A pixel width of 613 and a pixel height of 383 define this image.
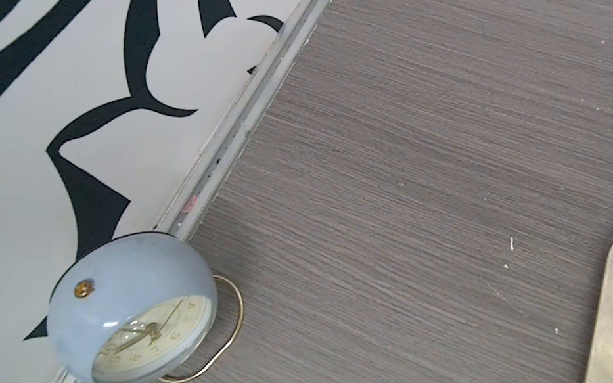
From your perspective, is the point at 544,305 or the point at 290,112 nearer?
the point at 544,305

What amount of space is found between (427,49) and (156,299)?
297 millimetres

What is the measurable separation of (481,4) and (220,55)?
25.9 centimetres

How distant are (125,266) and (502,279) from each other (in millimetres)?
247

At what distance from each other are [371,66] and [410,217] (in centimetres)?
14.8

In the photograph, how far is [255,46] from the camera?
483 mm

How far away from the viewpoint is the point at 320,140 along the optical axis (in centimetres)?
39.8

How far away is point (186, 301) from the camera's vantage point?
303 millimetres

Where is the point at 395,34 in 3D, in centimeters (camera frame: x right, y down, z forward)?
(8.9, -14.6, 42.2)

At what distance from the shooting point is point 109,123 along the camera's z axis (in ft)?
1.25

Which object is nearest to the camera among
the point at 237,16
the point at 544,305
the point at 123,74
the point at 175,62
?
the point at 544,305

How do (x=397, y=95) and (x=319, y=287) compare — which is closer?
(x=319, y=287)

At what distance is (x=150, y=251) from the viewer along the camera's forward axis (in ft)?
0.97

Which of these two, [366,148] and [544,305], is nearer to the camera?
[544,305]

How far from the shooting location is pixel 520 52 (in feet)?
1.25

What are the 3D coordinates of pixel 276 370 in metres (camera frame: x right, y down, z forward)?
(-0.017, 0.120, 0.337)

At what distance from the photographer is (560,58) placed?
36.6 cm

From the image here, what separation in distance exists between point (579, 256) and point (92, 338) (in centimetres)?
31.9

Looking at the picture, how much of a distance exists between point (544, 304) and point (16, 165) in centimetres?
36.7

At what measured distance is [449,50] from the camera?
400 mm

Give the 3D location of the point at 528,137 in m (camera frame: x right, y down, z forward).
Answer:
(0.191, -0.044, 0.346)

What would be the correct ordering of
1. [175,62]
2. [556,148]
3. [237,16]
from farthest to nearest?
[237,16], [175,62], [556,148]

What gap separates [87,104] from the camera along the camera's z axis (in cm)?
36.0
